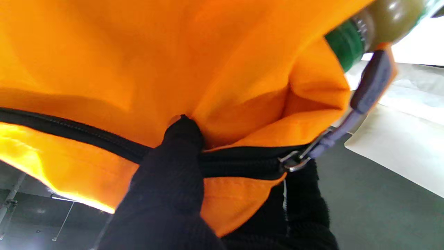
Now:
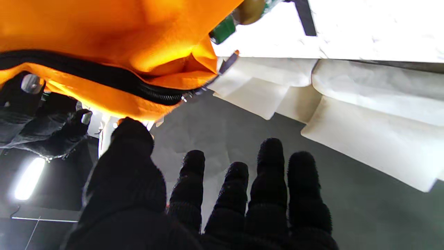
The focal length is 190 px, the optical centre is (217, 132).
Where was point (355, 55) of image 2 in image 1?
[434, 60]
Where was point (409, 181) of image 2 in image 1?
out of view
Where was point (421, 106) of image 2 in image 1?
out of view
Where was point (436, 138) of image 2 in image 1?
out of view
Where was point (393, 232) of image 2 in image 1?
out of view
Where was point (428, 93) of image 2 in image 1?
out of view
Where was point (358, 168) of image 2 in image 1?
[417, 194]
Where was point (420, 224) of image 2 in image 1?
out of view
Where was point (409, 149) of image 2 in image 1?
out of view
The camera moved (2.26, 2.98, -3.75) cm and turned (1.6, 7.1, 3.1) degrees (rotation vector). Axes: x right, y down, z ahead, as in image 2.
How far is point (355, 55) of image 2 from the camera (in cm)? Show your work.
In image 1: (434, 60)
Lens distortion: too large to triangulate
Depth ≈ 35.5 cm
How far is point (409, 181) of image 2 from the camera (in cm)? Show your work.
In image 1: out of view, so can't triangulate
Depth ≈ 41.9 cm
